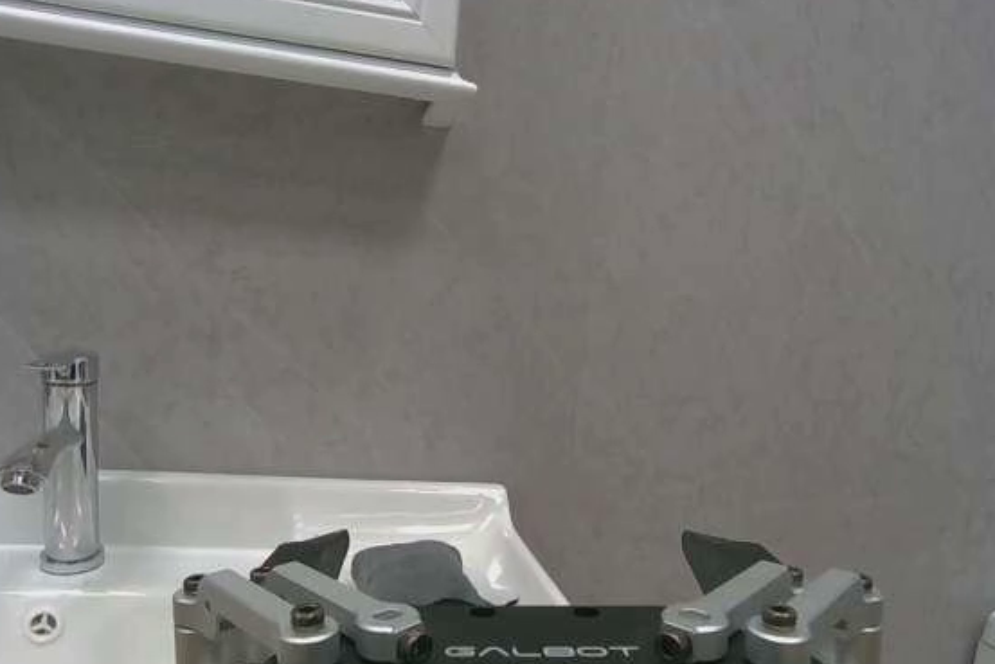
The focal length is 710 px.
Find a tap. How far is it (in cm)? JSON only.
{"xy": [33, 466], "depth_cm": 50.7}
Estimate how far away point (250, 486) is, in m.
0.695
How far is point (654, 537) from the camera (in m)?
0.824
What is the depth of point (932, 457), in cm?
89.4
